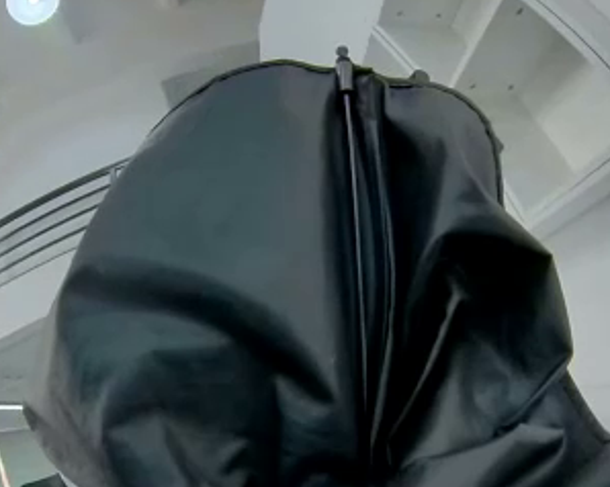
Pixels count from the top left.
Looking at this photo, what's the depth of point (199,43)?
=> ~368 centimeters
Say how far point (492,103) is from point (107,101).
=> ~448 centimeters
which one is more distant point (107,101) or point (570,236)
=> Point (107,101)
